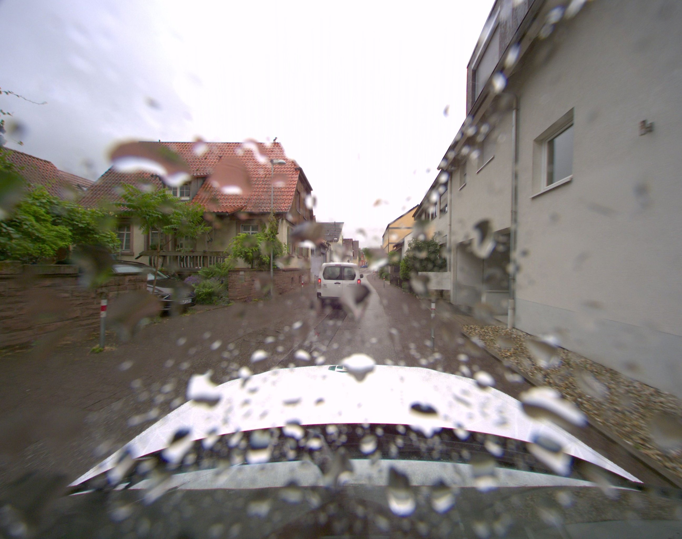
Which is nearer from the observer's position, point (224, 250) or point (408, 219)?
point (224, 250)

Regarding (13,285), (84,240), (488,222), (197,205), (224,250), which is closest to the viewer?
(13,285)

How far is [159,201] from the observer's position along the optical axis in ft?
20.9

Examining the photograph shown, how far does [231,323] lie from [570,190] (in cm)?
796

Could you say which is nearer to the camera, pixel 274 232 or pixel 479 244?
pixel 479 244

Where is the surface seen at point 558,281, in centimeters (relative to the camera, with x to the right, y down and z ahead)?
(406, 25, 487)

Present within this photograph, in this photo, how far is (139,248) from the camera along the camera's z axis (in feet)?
44.2

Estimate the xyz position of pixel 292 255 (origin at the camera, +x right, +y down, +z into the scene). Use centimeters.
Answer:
(-321, -77, 1547)

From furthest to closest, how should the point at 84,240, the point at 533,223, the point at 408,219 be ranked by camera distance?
the point at 408,219 > the point at 84,240 > the point at 533,223

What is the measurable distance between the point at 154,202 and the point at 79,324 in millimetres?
3019

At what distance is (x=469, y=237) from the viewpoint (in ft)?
32.2

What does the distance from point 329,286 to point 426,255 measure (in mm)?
5670

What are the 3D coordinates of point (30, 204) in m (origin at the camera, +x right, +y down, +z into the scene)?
(-8.01, -1.60, 6.48)

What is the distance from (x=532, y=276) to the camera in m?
5.70

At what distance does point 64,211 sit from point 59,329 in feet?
16.6

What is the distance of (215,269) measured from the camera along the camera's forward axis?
11354mm

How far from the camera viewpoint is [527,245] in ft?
19.4

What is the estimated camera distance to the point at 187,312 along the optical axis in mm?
8036

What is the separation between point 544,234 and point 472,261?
22.6ft

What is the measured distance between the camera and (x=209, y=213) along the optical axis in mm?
11514

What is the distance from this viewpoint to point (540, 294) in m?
5.42

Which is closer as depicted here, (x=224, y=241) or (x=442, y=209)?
(x=224, y=241)

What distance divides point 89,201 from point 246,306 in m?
12.0
